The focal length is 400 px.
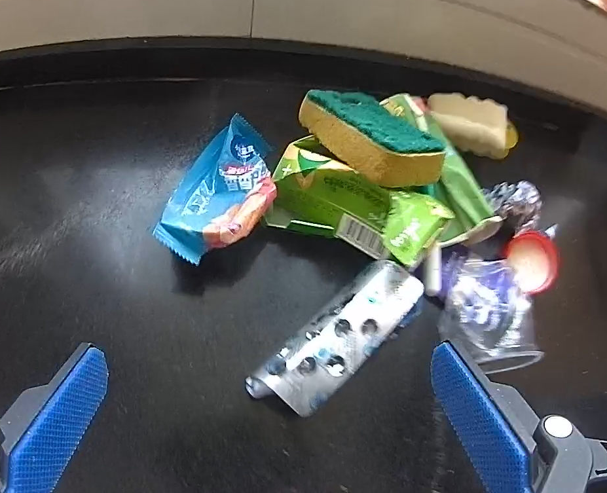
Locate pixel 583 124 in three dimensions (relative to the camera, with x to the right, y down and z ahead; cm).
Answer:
(37.3, -15.4, 41.9)

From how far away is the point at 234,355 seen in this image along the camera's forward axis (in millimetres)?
247

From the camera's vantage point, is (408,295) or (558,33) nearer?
(408,295)

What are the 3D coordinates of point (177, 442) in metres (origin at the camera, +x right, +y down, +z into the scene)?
(-0.074, 0.120, 0.215)

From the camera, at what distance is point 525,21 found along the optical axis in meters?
0.31

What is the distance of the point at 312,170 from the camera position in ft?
0.84

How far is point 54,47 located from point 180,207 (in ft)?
0.75

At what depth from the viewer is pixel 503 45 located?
1.120ft

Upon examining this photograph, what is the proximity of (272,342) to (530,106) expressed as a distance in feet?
1.28

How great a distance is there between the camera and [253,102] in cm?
34.9

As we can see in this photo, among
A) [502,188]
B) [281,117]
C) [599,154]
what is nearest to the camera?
[502,188]

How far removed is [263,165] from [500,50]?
0.940 ft

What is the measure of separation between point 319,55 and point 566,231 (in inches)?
11.82

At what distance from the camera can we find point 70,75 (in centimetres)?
32.5

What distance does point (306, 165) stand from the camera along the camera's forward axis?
25.8 centimetres

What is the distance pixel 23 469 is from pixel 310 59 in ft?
1.21

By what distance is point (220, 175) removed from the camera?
0.933 ft

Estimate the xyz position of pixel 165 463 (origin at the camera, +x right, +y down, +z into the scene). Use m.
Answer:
(-0.080, 0.133, 0.208)

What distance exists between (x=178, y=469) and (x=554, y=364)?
297 millimetres

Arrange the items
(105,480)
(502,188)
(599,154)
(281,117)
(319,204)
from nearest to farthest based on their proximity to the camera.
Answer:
(105,480)
(319,204)
(502,188)
(281,117)
(599,154)

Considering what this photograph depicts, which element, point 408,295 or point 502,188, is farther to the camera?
point 502,188

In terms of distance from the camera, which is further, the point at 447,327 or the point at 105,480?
the point at 447,327

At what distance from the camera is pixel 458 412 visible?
0.318 feet
